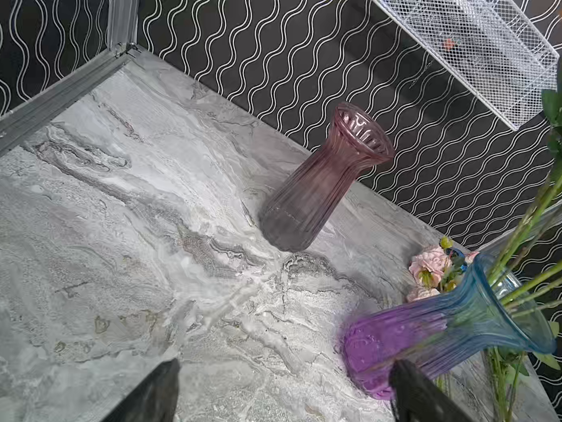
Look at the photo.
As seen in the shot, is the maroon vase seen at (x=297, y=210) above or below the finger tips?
The maroon vase seen at (x=297, y=210) appears above the finger tips in the shot.
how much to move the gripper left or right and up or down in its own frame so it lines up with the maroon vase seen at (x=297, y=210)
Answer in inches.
You'd move 0.6 in right and 2.7 in down.
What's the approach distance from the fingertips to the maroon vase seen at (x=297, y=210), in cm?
30.6 cm in the pointing direction.
